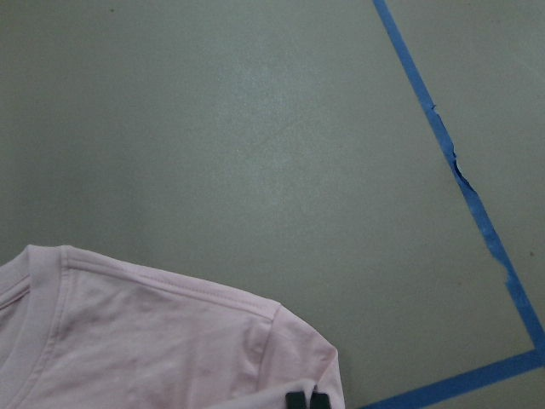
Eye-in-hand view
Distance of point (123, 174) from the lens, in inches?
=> 10.3 in, roughly.
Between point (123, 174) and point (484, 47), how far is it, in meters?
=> ~0.296 m
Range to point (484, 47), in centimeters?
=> Looks like 31.7 cm.
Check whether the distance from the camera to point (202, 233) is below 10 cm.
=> No.
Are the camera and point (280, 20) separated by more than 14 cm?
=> Yes.
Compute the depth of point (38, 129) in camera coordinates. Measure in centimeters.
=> I'd say 27.1 cm.
